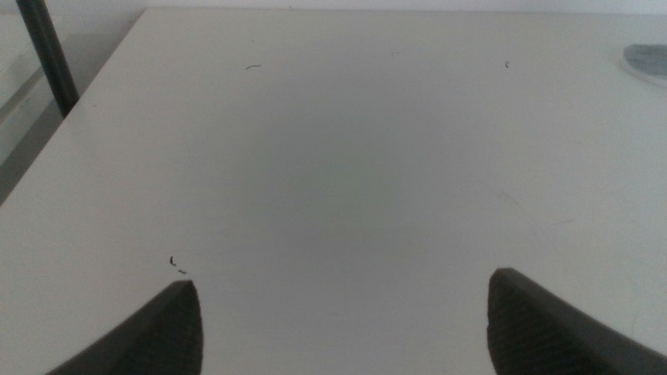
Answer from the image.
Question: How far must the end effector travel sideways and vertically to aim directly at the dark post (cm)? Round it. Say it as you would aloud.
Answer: Left: twenty-three centimetres / up: three centimetres

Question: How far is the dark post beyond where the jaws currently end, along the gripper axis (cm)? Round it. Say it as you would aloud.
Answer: Twenty-nine centimetres

